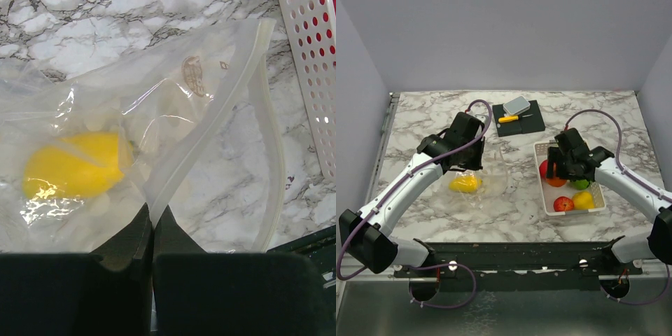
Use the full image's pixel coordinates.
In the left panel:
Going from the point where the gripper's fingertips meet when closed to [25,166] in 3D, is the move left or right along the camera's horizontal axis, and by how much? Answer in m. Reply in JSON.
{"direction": "left", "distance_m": 0.140}

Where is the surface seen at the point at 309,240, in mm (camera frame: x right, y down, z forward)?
(207, 106, 394)

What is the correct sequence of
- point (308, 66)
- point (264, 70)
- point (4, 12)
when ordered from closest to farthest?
point (4, 12), point (308, 66), point (264, 70)

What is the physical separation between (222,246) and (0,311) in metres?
0.368

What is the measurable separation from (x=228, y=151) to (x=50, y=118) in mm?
209

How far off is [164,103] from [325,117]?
182 millimetres

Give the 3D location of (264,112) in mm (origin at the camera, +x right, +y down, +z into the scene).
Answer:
(118, -68, 336)

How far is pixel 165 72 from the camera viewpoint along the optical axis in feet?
1.005

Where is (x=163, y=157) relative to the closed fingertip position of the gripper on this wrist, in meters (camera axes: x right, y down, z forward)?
(0.001, -0.033, 0.177)

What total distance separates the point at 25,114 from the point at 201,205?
0.755 feet

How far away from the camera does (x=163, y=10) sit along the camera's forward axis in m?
0.292

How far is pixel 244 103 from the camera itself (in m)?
0.330

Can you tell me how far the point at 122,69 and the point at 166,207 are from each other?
0.711 feet

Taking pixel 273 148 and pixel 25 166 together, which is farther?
pixel 273 148

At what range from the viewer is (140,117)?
30.6cm

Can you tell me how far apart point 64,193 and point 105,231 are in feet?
0.267

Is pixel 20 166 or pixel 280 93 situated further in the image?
pixel 280 93

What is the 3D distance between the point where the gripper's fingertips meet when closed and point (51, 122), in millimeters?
198

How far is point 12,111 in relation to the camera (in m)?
0.290

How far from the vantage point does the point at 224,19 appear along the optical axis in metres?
0.303

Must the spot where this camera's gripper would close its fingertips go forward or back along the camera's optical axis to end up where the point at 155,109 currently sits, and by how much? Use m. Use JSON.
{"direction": "forward", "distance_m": 0.162}

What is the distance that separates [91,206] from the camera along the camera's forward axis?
313 mm

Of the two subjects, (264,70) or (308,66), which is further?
(264,70)

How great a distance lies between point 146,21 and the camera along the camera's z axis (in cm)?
29.2

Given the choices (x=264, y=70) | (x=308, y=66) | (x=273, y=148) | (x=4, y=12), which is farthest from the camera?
(x=273, y=148)

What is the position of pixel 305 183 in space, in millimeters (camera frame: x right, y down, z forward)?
(186, 21, 369)

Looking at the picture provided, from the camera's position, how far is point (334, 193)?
38.0 cm
